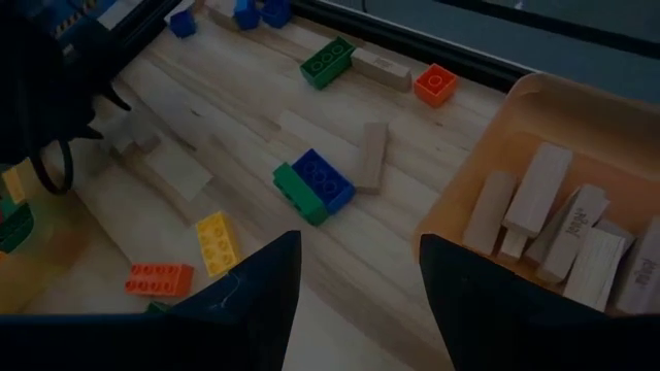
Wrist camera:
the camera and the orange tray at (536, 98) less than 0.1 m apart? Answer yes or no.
no
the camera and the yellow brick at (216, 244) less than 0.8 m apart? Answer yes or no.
yes
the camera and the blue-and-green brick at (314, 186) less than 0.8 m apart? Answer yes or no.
yes
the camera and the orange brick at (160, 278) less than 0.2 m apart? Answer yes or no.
no
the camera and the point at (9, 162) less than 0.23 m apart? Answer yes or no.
no
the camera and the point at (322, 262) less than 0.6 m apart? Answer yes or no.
yes
